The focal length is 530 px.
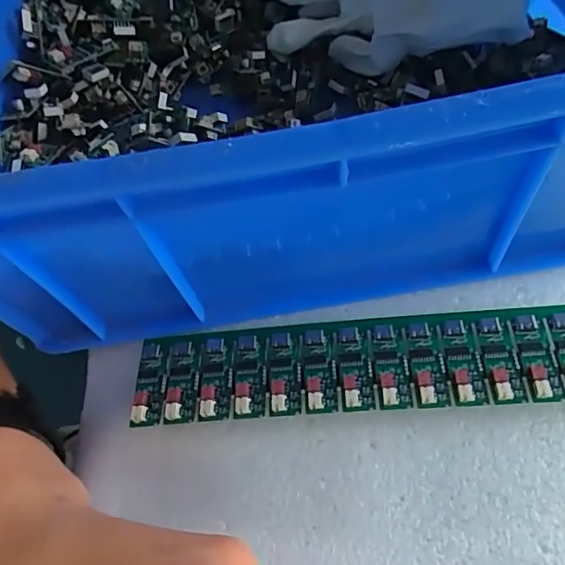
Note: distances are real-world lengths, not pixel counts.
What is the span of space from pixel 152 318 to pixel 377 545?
14.3 cm

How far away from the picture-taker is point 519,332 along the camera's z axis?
237 millimetres

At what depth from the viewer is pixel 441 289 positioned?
0.261 m

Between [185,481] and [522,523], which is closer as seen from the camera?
[522,523]

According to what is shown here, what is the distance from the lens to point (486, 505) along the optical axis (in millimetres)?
217

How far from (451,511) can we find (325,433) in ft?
0.195

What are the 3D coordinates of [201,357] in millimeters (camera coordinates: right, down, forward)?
(-39, 36, 253)

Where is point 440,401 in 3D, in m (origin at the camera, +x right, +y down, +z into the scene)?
(0.067, 0.051, 0.226)

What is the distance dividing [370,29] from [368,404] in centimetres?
21.7

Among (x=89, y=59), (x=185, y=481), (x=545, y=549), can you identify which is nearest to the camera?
(x=545, y=549)

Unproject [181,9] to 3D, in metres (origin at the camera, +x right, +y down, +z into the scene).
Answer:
(-0.065, -0.175, 0.336)

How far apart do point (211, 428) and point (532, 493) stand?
13.9 centimetres

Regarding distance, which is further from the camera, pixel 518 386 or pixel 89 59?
pixel 89 59

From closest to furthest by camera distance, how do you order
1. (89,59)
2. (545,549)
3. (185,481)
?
(545,549), (185,481), (89,59)

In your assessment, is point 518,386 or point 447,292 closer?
point 518,386

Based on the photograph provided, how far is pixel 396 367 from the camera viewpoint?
0.235 meters

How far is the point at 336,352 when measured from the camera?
24.3 centimetres

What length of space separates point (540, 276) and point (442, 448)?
0.321 ft

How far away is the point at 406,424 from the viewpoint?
23.5 cm

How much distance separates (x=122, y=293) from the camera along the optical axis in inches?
9.55

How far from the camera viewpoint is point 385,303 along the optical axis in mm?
262

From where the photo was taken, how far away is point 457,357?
0.769 ft

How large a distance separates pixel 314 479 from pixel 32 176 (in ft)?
0.529
